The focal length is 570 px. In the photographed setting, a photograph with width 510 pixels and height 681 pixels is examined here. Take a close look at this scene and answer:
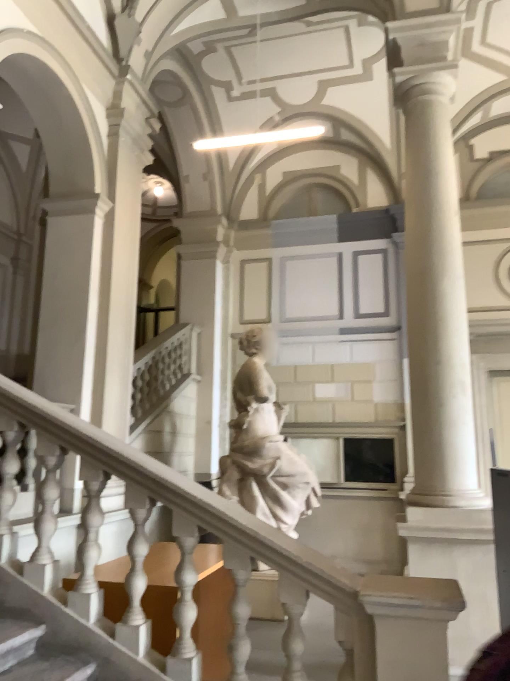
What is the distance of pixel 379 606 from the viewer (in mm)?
2451

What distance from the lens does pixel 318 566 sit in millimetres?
2623

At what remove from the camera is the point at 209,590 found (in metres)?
2.73

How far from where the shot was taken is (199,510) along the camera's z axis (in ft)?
9.14

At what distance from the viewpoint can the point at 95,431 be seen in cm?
299

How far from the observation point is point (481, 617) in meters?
2.88

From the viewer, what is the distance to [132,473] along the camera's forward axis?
2891 millimetres

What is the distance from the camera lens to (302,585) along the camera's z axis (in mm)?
2658

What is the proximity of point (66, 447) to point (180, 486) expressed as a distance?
682 millimetres

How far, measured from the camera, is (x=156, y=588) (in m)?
2.92

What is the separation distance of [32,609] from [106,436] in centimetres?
93

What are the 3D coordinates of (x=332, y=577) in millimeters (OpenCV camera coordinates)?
(349, 1091, 2559)

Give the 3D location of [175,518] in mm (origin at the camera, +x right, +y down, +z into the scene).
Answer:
(-409, 963, 2973)

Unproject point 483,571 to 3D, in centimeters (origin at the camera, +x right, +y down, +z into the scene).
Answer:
(119, 124, 297)
